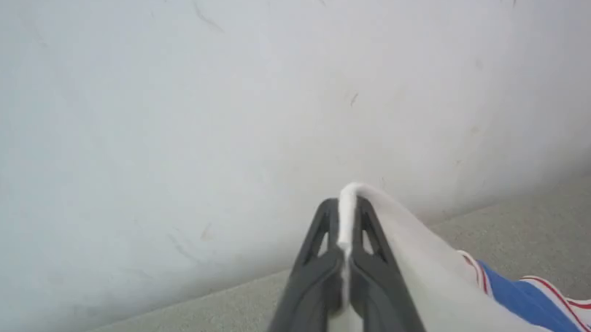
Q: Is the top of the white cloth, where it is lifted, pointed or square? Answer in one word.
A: Pointed
Q: Measure the straight-line distance from the point at (48, 143) to the pale wall at (257, 48).
A: 21.3 centimetres
Q: how far away is the point at (105, 184) from the camera in this shot
A: 40.0 centimetres
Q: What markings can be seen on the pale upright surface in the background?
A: It has a few small dark scuffs and faint smudges.
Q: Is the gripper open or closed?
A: The gripper is closed on the white fabric.
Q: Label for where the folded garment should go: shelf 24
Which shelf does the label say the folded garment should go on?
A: Shelf 24
Q: Which has more distance from the camera: the pale wall at (257, 48) or the point at (189, 226)?
A: the point at (189, 226)
Q: From this vantage point, how far off is the point at (241, 208)?
A: 43.5 centimetres
